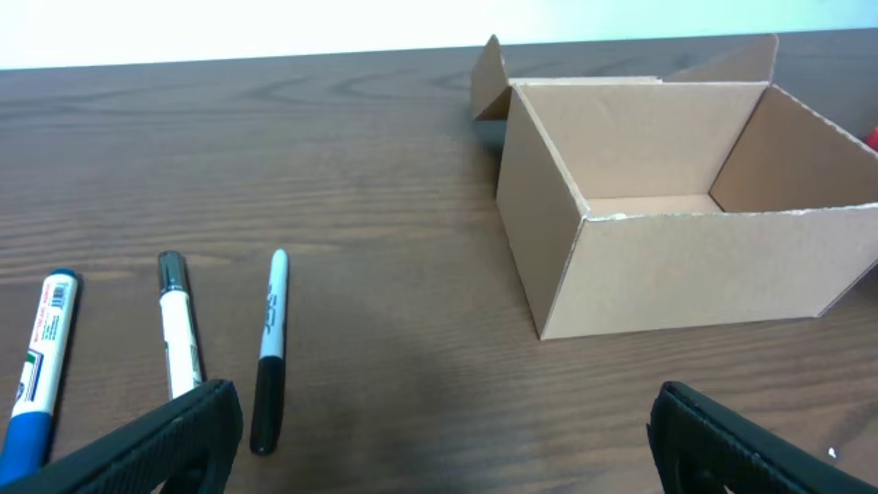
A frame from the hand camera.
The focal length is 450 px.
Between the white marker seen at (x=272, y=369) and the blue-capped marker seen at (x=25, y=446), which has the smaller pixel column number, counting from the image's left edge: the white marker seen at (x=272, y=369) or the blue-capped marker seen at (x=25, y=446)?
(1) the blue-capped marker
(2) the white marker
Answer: (1) the blue-capped marker
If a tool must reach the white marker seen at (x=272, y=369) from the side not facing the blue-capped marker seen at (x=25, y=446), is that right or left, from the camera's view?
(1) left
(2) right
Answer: (2) right
